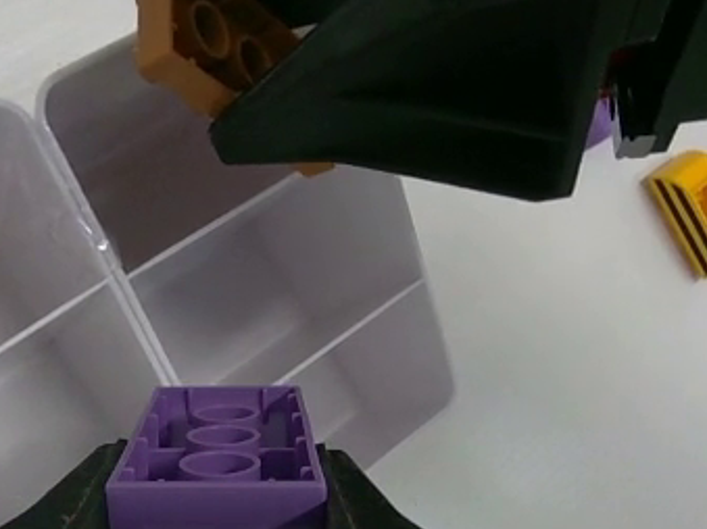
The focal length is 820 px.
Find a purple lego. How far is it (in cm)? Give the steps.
Location: (217, 482)
Endpoints: (111, 476), (322, 476)
Apparent span = 322 - 111 = 211 px
Actual span ≈ 3.2 cm
Distance = focal length × actual span / apparent span = 820 × 3.2 / 211 = 12.4 cm
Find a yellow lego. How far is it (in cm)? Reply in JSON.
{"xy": [699, 200], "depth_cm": 42.0}
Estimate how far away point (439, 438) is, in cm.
37.3
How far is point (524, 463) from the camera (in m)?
0.39
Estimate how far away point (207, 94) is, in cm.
18.1
